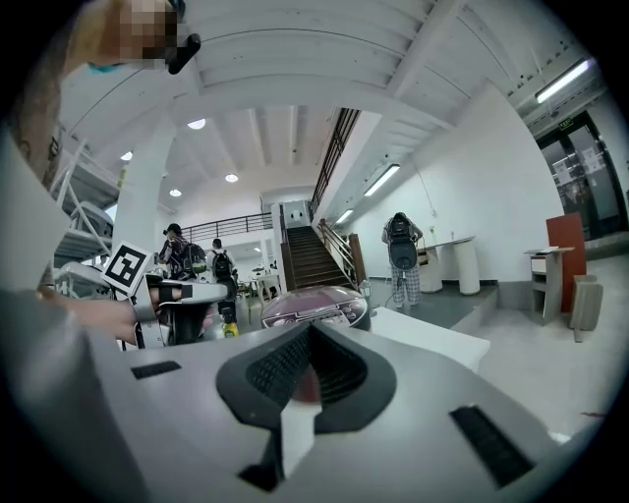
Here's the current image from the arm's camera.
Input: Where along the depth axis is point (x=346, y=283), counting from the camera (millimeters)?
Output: Estimated at 3201mm.
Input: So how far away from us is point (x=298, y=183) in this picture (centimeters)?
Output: Point (x=298, y=183) sits about 721.1cm away.
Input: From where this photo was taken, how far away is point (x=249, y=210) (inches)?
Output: Roughly 268.2in.
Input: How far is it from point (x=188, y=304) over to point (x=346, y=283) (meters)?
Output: Approximately 3.235m.
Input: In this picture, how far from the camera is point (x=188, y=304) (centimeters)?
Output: I'd estimate 16.3cm.
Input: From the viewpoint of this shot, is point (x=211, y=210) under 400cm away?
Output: no
